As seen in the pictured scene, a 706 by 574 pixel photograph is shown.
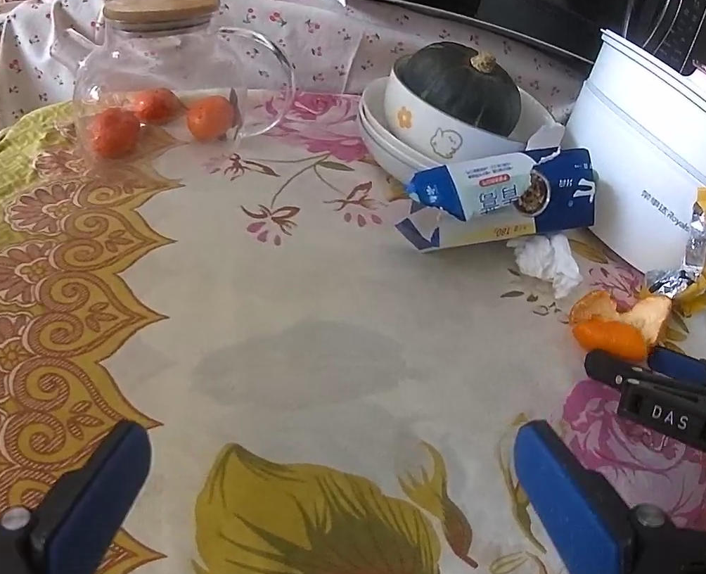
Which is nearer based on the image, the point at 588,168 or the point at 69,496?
the point at 69,496

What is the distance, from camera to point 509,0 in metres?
0.356

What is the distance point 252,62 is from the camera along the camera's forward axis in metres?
0.392

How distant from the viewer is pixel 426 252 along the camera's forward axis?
0.948 ft

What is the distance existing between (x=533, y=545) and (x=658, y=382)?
0.105 m

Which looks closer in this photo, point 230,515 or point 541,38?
point 230,515

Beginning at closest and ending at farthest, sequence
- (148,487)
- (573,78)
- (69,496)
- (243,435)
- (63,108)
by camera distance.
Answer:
1. (69,496)
2. (148,487)
3. (243,435)
4. (63,108)
5. (573,78)

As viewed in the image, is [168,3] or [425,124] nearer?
[168,3]

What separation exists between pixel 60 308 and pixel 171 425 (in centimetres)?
9.5

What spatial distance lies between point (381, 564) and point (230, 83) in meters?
0.329

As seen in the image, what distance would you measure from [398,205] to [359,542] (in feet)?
0.774

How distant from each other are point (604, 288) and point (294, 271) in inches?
9.88

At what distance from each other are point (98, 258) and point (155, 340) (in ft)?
0.241

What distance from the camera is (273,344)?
0.214 meters

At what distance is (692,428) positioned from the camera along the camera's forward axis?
0.147 m

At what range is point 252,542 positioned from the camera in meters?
0.146

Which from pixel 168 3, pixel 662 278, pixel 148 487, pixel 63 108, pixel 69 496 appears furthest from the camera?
pixel 63 108

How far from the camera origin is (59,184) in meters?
0.256

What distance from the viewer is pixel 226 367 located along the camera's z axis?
7.81 inches

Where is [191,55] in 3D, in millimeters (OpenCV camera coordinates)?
(-106, -158, 247)

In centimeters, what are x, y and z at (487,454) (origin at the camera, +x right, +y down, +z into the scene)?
(6.8, 8.2, 19.6)

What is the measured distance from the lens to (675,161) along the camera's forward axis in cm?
25.8

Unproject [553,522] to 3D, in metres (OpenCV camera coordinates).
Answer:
(0.048, 0.055, 0.083)
